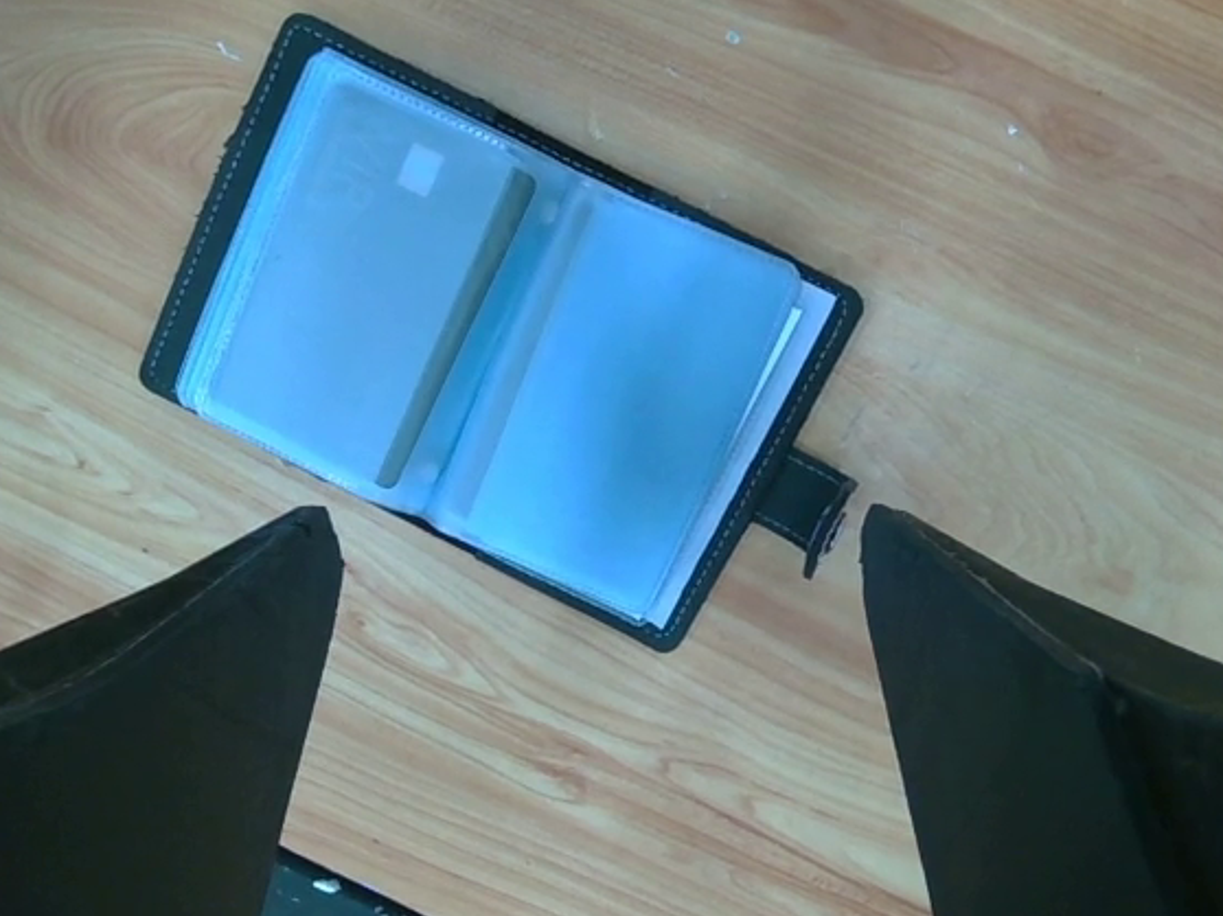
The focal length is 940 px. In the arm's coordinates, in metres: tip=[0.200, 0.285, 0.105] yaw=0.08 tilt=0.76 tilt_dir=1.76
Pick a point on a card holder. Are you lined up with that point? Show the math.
Card holder: pixel (597, 351)
Spot straight below the gripper: (613, 455)
Offset right in the picture: about -0.004 m
Offset up in the picture: about 0.025 m
Picture right, in the arm's axes = (cos(yaw), sin(yaw)) = (cos(0.08), sin(0.08)) = (0.997, 0.080)
Picture up, in the arm's axes = (-sin(yaw), cos(yaw)) = (-0.080, 0.997)
Move = offset right * picture right + offset up * picture up = -0.004 * (0.997, 0.080) + 0.025 * (-0.080, 0.997) = (-0.006, 0.025) m
Goal = tip + move = (0.200, 0.285) + (-0.006, 0.025) = (0.194, 0.310) m
Distance to move = sqrt((-0.006)^2 + 0.025^2) = 0.026 m
Lined up (within 0.02 m)? 0.026 >= 0.02, so no
